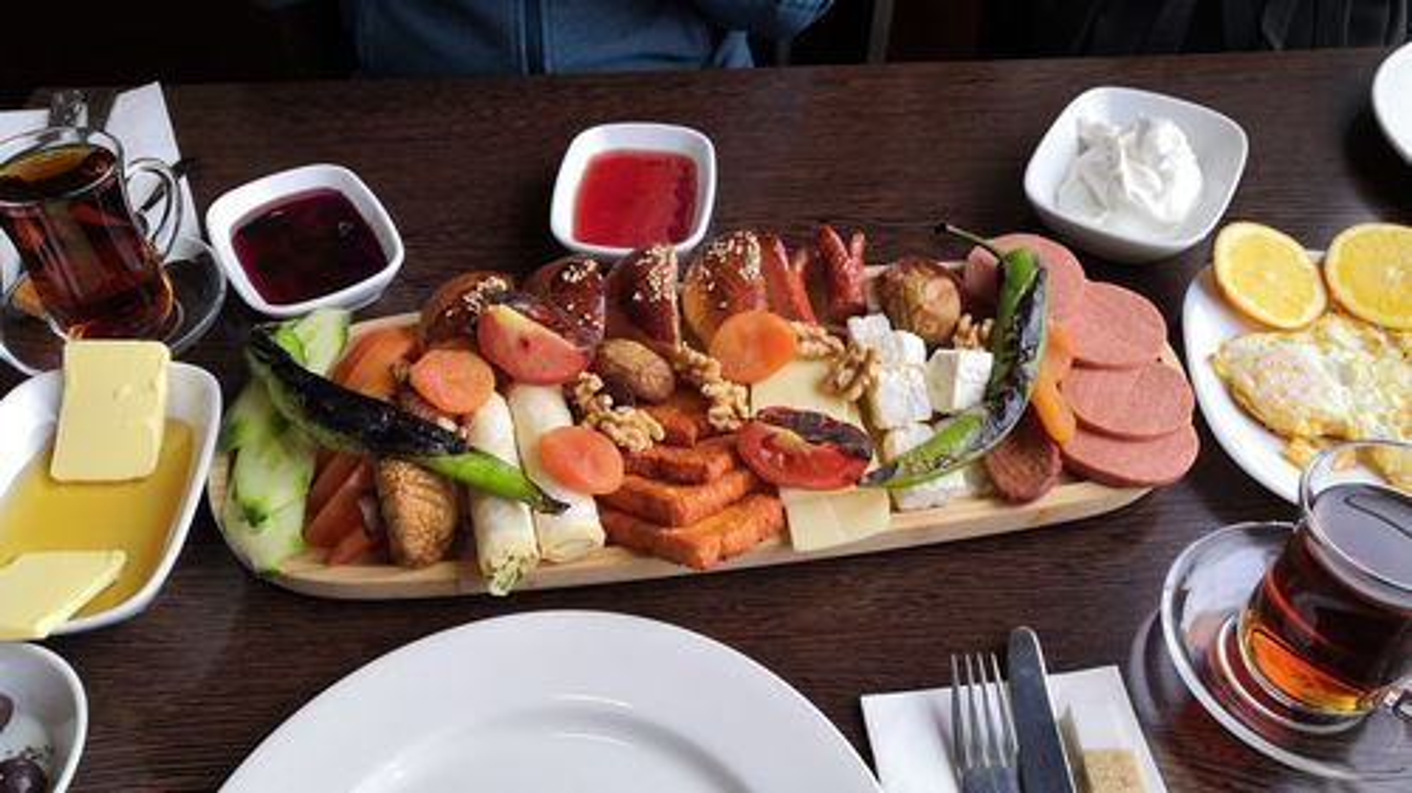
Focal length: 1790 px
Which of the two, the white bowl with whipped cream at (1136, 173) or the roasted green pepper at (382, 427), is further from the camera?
When the white bowl with whipped cream at (1136, 173) and the roasted green pepper at (382, 427) are compared by camera distance, the farther is the white bowl with whipped cream.
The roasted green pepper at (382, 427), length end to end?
Judging from the image, the roasted green pepper at (382, 427) is about 0.155 m long.
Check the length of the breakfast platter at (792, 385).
Lengthwise, the breakfast platter at (792, 385) comes in at around 0.443 m.
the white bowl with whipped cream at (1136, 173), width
A grasp on the white bowl with whipped cream at (1136, 173) requires a jaw opening of about 0.120 m.
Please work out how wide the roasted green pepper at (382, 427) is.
The physical width of the roasted green pepper at (382, 427) comes out to 0.025 m.
